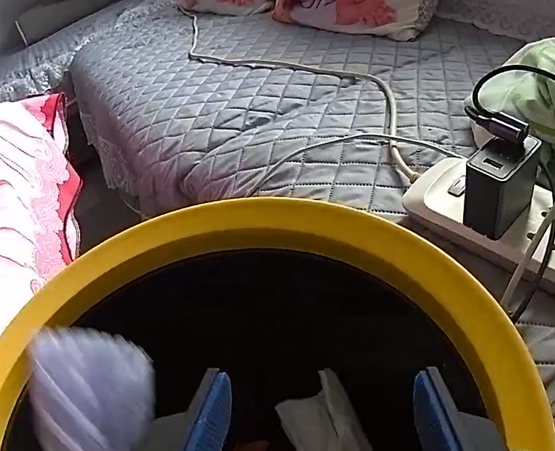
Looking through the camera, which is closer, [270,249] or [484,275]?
[270,249]

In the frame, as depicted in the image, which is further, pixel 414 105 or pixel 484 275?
pixel 414 105

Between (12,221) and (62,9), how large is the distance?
1.79 metres

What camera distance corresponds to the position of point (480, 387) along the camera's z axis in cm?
15.6

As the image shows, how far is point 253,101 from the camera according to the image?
584mm

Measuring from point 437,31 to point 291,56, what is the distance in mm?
259

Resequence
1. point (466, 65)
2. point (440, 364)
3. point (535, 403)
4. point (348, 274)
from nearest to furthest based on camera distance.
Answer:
1. point (535, 403)
2. point (440, 364)
3. point (348, 274)
4. point (466, 65)

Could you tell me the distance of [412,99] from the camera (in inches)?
20.13

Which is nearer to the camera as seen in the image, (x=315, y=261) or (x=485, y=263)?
(x=315, y=261)

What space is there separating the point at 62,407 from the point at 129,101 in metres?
0.61

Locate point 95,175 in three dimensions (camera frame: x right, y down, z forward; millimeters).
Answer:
(-471, -134, 1102)

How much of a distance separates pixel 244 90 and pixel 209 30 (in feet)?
1.34

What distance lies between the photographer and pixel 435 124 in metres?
0.45

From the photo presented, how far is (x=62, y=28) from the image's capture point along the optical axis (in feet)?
5.57

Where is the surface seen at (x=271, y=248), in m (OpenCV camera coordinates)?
(-0.003, 0.012, 0.238)

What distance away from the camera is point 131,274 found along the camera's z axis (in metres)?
0.24

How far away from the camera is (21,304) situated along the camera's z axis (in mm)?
310

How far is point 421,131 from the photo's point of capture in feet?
1.45

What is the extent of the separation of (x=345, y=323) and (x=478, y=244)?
127mm

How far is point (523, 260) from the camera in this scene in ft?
0.81

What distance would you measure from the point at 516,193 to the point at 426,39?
50.4 cm

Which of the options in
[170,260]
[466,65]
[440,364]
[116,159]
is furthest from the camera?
[116,159]

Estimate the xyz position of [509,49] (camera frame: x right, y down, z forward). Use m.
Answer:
(0.359, -0.289, 0.613)
